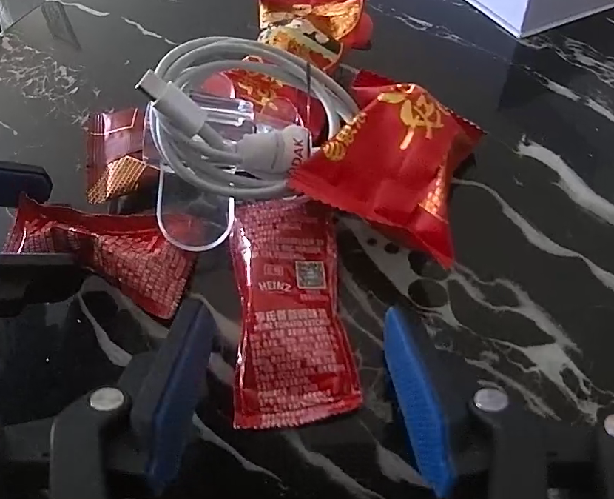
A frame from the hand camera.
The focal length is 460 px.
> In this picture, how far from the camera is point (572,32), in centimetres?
20.3 centimetres
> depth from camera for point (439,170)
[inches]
4.9 inches
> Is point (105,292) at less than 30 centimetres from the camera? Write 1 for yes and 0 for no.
1
